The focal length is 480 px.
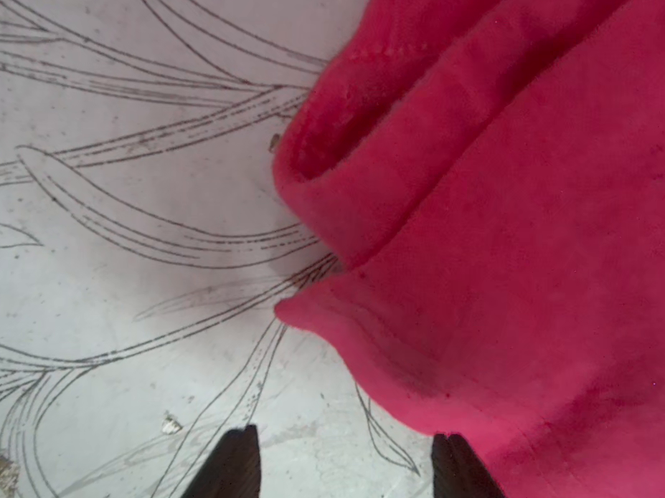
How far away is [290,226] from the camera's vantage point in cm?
11.5

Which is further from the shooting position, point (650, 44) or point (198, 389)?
point (198, 389)

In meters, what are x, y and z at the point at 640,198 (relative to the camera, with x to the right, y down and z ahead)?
(0.062, -0.010, 0.094)

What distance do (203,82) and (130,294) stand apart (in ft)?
0.162

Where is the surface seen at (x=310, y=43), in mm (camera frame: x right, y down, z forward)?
(-5, -43, 103)

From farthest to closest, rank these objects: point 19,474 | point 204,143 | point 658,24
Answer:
point 19,474
point 204,143
point 658,24

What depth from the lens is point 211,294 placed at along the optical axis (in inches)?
4.65

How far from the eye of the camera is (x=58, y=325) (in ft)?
0.388

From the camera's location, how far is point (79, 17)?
3.88 inches

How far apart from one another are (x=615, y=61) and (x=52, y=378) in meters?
0.138

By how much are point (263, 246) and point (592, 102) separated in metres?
0.076

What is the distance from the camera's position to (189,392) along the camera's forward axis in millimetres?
125

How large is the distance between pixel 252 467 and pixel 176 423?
0.038 metres

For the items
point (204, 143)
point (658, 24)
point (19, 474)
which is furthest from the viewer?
point (19, 474)

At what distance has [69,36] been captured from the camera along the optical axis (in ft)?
0.326

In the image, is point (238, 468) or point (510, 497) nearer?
point (238, 468)

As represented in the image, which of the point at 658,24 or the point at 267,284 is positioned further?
the point at 267,284

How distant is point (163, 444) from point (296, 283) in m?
0.051

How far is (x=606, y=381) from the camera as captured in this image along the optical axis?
0.110 m

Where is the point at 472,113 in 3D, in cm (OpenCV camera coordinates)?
(2.8, -2.6, 9.5)

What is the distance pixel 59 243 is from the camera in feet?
0.369

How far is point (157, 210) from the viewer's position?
0.111 metres

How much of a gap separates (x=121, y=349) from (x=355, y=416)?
60 mm
